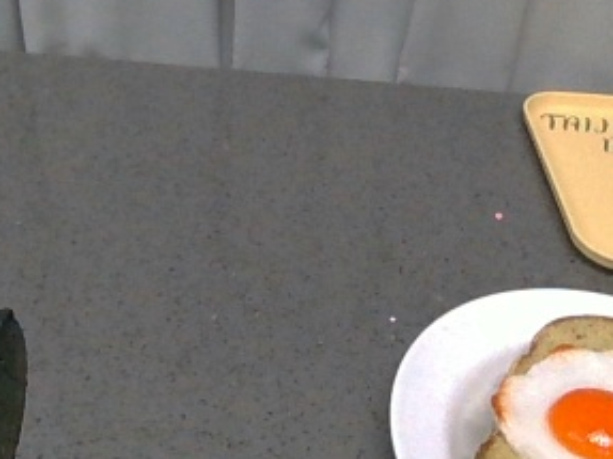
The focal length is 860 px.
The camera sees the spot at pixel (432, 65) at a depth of 735 millimeters.
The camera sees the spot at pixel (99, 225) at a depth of 556 millimeters.
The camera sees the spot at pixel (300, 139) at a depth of 666 millimeters.
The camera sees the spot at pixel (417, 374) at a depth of 431 millimeters.
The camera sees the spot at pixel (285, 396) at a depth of 444 millimeters.
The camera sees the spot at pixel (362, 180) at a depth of 623 millimeters.
